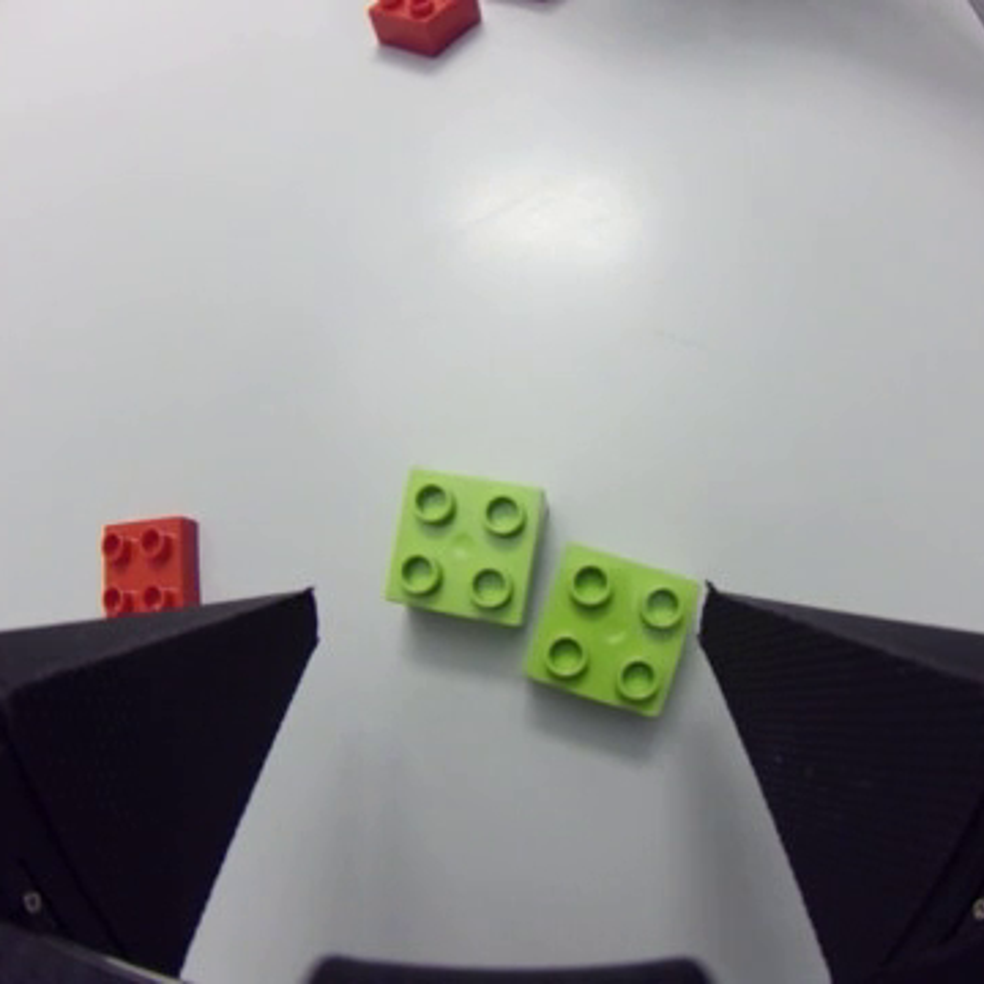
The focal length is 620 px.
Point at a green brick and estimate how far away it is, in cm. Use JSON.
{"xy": [621, 605], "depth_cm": 12.8}
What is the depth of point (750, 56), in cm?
19.2
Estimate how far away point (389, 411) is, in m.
0.17
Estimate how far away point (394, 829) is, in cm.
13.7
